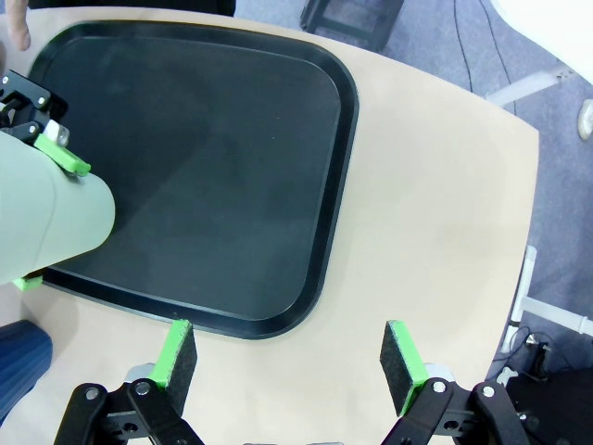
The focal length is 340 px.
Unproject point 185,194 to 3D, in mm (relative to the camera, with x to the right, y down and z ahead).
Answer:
(-97, -31, 281)

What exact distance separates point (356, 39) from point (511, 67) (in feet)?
2.606

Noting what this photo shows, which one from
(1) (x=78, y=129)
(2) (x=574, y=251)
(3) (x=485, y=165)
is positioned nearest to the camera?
(1) (x=78, y=129)

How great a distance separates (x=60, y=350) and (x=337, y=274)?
0.996 ft

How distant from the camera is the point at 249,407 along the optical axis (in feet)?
0.986

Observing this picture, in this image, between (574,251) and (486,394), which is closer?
(486,394)

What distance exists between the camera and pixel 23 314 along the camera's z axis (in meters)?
0.272

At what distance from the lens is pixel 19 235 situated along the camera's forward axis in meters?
0.120

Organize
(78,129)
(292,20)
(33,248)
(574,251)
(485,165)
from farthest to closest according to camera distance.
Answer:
(574,251), (292,20), (485,165), (78,129), (33,248)

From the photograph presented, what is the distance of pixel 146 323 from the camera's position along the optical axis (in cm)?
28.7

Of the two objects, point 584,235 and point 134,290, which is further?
point 584,235

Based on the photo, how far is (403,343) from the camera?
4.65 inches

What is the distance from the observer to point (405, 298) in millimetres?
309

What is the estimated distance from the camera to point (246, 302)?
0.290 metres

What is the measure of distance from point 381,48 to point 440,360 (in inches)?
45.20

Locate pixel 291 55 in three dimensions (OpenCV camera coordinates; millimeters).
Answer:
(-5, -162, 282)

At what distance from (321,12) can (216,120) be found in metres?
0.989

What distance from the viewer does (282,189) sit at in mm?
288

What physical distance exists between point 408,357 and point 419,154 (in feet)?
0.785

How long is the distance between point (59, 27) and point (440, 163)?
0.444 meters

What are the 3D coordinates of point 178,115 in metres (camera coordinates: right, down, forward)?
(-0.107, -0.102, 0.276)

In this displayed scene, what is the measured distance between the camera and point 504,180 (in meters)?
0.315

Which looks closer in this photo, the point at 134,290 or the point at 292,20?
the point at 134,290
